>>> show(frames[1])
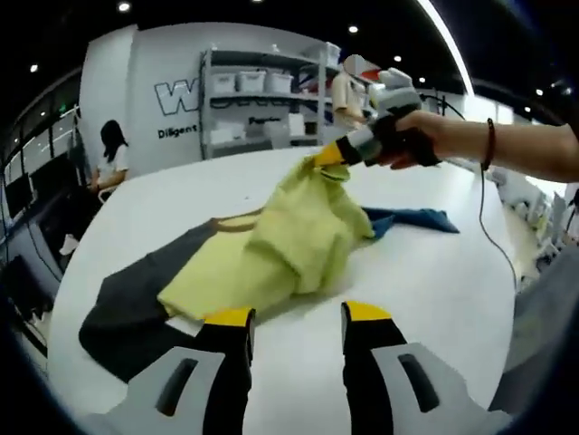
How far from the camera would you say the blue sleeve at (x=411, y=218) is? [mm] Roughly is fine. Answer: 352
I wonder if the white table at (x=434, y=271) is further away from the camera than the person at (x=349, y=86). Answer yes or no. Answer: no
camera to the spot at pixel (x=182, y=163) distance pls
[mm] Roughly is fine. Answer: 2149
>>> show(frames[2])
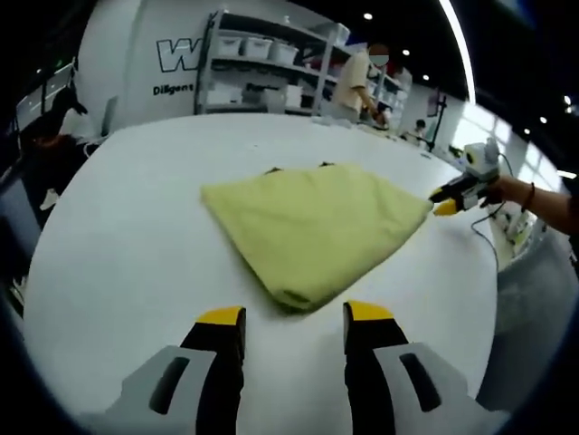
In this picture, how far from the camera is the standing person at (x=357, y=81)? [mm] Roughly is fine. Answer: 1197
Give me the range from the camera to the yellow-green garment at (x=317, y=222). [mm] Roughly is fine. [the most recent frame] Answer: 226
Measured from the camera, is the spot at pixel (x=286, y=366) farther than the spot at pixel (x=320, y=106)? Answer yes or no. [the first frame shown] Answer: no
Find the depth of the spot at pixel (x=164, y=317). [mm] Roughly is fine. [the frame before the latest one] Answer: 160
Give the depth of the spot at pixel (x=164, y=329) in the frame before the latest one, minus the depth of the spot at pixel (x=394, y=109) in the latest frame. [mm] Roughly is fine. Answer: -3545
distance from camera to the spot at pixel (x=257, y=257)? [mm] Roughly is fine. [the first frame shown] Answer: 193
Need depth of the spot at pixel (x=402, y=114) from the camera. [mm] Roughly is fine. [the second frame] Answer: 4159
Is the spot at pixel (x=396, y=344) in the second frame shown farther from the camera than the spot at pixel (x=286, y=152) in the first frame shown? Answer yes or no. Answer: no
